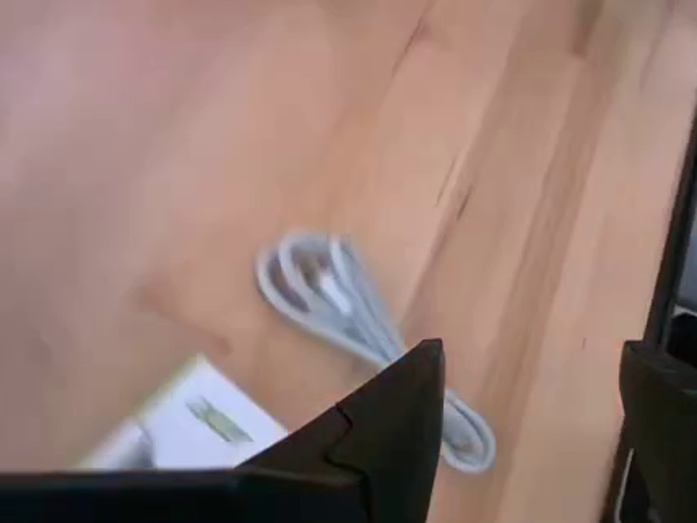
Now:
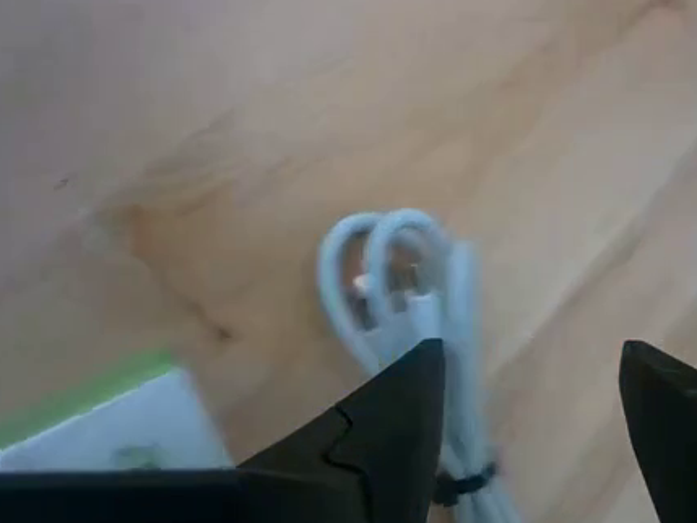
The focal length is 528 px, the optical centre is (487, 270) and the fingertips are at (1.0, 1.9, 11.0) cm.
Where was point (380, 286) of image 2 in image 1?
[301, 285]
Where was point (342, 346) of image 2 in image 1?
[295, 325]
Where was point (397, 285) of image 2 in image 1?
[309, 281]
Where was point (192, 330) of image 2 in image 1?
[204, 343]
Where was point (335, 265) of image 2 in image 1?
[268, 278]
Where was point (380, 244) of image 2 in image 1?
[288, 256]
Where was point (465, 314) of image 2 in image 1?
[352, 286]
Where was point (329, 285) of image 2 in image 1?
[271, 294]
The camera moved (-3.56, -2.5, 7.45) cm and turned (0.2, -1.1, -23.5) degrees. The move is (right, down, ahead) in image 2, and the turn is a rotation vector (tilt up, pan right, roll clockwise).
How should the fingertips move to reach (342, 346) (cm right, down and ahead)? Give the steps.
Same point in image 1: (295, 325)
Lens distortion: small
With the camera's turn undone = (295, 325) rotated by (-0.2, 1.1, 23.5) degrees = (300, 248)
Shift in y = 248 - 346 = -98 px
Pixels from centre = 248 - 270 = -22 px
Depth = (focal length · move down - pixels from centre · move ahead) / shift = (528 · (-2.5) - (-22) · 7.45) / (-98) = (-1320 - (-163.9)) / (-98) = -1156.1 / (-98) = 11.8 cm
Right of the camera = (x - centre x) · depth / focal length = (342 - 487) · 11.8 / 528 = -3.2 cm
Down from the camera = (y - centre y) · depth / focal length = (346 - 270) · 11.8 / 528 = 1.7 cm
Offset = (right, down, depth) - fingertips = (-3.2, 1.7, 11.8) - (1.0, 1.9, 11.0) = (-4.2, -0.2, 0.8) cm
Between the fingers? maybe
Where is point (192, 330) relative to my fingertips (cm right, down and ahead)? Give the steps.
Same point in image 1: (204, 343)
Lens distortion: small
With the camera's turn undone = (204, 343) rotated by (-0.2, 1.1, 23.5) degrees = (211, 228)
Shift in y = 228 - 330 = -102 px
Pixels from centre = 228 - 270 = -42 px
Depth = (focal length · move down - pixels from centre · move ahead) / shift = (528 · (-2.5) - (-42) · 7.45) / (-102) = (-1320 - (-312.9)) / (-102) = -1007.1 / (-102) = 9.9 cm
Right of the camera = (x - centre x) · depth / focal length = (192 - 487) · 9.9 / 528 = -5.5 cm
Down from the camera = (y - centre y) · depth / focal length = (330 - 270) · 9.9 / 528 = 1.1 cm
Offset = (right, down, depth) - fingertips = (-5.5, 1.1, 9.9) - (1.0, 1.9, 11.0) = (-6.5, -0.8, -1.1) cm
Between the fingers? no
